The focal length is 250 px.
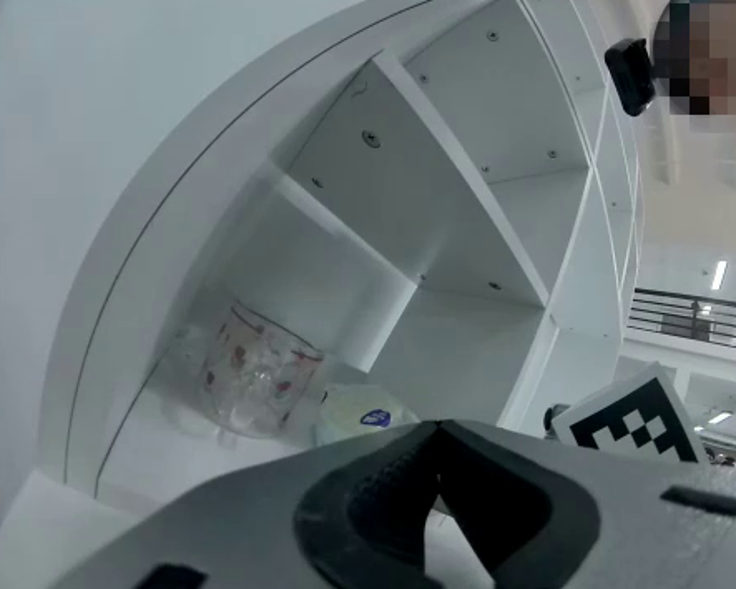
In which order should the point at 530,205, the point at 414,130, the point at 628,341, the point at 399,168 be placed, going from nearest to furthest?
the point at 414,130 → the point at 399,168 → the point at 530,205 → the point at 628,341

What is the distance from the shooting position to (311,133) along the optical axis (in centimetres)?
18.5

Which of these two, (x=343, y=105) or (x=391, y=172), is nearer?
(x=343, y=105)

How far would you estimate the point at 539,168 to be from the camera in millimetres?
310

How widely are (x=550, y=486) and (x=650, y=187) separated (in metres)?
5.889

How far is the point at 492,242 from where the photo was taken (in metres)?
0.177

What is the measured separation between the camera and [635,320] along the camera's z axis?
2643 millimetres

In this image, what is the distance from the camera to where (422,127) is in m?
0.123

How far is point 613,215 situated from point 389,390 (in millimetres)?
822

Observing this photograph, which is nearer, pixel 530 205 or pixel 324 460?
pixel 324 460

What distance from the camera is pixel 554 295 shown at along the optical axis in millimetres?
217

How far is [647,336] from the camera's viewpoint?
224.3 centimetres

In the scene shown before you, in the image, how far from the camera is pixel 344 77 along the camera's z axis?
0.101 meters

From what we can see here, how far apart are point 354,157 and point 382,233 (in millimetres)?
116

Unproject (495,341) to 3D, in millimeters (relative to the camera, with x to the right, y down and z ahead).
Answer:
(135, 52, 241)

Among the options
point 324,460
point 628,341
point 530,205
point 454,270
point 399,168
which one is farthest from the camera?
point 628,341

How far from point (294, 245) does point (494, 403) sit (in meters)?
0.306

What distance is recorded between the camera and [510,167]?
1.134 ft

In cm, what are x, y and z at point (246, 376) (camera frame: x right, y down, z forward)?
(-8.9, 5.8, 17.6)

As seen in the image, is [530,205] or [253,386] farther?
[530,205]

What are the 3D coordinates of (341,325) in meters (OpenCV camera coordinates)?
(-0.040, 0.046, 0.381)

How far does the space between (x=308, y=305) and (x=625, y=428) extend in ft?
1.153

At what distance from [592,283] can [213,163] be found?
702mm
